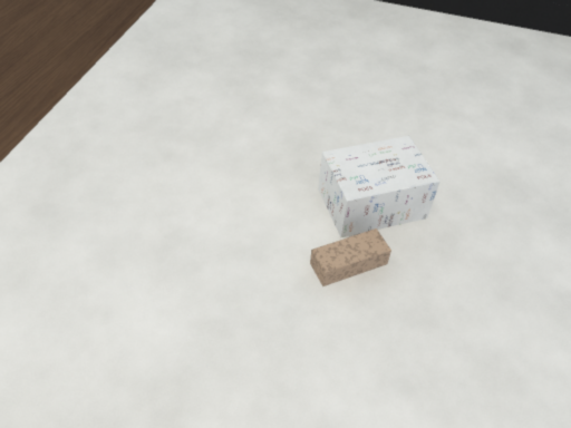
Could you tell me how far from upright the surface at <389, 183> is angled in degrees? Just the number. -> 90
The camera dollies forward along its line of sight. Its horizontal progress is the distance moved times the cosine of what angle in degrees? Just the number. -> 49
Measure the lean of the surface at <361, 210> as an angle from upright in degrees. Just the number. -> 0
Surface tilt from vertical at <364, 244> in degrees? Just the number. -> 90
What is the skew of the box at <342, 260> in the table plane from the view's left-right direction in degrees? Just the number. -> 23
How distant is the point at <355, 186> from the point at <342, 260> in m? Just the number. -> 0.06
